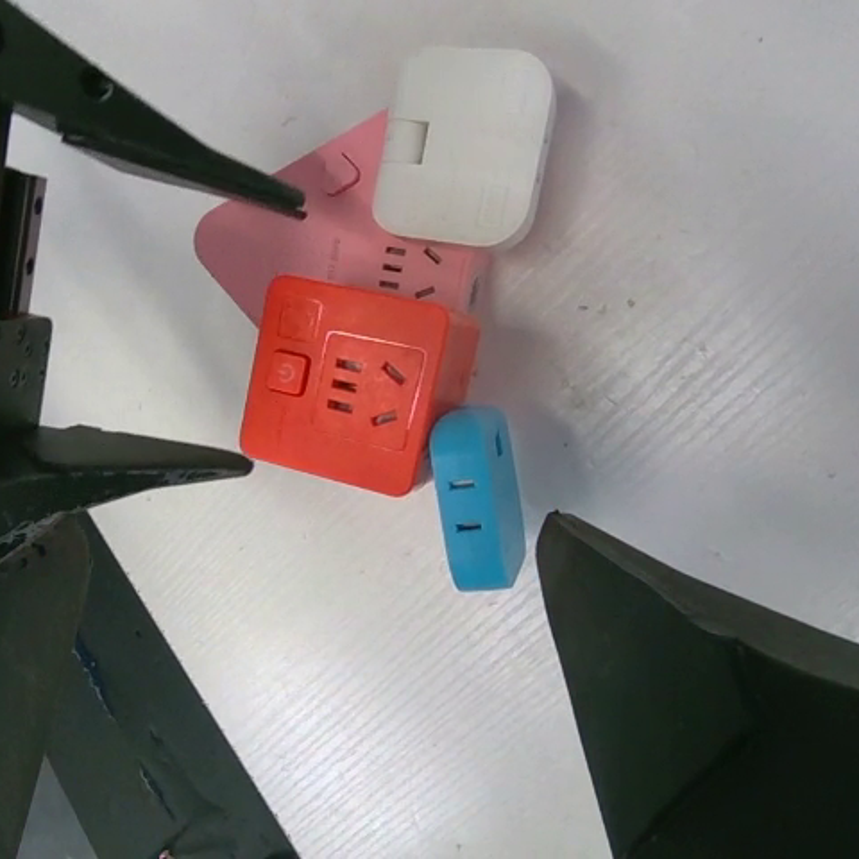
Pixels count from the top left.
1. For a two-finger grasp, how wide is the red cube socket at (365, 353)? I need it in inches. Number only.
2.5
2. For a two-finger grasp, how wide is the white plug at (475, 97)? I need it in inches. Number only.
2.2
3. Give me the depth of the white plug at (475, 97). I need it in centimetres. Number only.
25.6
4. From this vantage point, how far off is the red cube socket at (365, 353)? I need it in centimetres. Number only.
23.2
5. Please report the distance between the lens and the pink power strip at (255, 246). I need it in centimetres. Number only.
30.7
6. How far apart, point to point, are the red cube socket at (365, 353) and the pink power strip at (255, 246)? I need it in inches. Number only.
3.9
